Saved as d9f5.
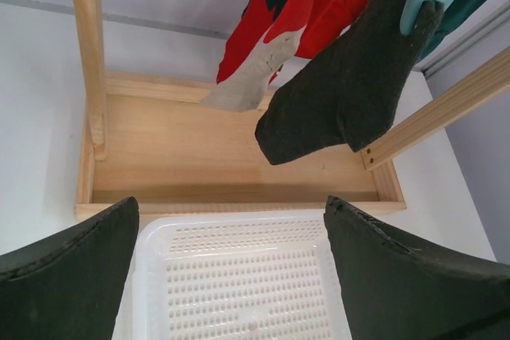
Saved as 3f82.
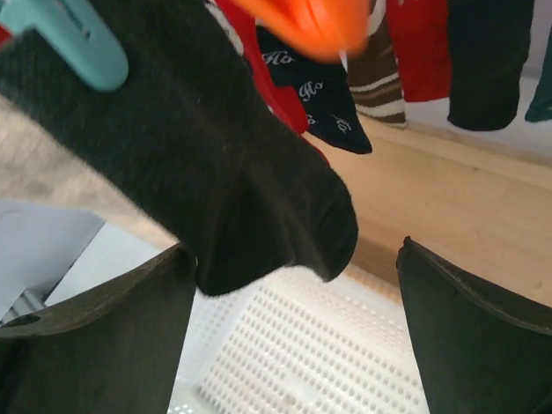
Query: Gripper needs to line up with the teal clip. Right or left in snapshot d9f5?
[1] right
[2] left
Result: 1
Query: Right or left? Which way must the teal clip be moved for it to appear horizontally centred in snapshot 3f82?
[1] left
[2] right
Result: 2
